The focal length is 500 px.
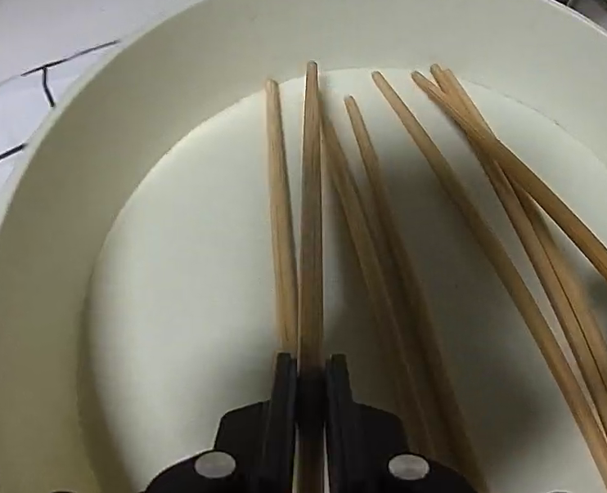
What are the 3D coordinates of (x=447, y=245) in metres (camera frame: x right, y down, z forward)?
(0.057, 0.000, 0.193)

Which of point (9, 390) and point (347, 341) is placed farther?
point (347, 341)

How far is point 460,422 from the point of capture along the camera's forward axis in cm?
16.4

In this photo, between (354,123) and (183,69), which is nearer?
(183,69)

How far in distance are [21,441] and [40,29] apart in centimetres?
25.7

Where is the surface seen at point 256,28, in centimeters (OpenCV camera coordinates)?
(-1.9, -8.6, 18.5)

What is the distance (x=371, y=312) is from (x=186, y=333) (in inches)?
2.65

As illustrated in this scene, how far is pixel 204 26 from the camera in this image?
0.170 m

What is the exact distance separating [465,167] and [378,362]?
0.309ft

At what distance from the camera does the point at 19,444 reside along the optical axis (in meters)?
0.112

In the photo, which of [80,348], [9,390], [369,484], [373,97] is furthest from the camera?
[373,97]

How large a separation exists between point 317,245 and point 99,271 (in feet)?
0.271

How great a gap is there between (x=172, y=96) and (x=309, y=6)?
6.6 centimetres

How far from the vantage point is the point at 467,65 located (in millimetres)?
220

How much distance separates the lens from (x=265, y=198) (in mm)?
195

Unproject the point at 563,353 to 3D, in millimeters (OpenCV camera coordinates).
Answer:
(105, 43, 180)

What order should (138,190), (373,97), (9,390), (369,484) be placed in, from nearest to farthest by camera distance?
(369,484), (9,390), (138,190), (373,97)

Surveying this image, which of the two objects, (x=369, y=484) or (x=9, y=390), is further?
(x=9, y=390)

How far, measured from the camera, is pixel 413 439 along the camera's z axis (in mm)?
161

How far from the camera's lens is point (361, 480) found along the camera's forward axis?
7.6 centimetres

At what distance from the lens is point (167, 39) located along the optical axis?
0.532ft

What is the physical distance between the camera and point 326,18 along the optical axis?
195mm

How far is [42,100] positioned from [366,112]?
0.153 meters
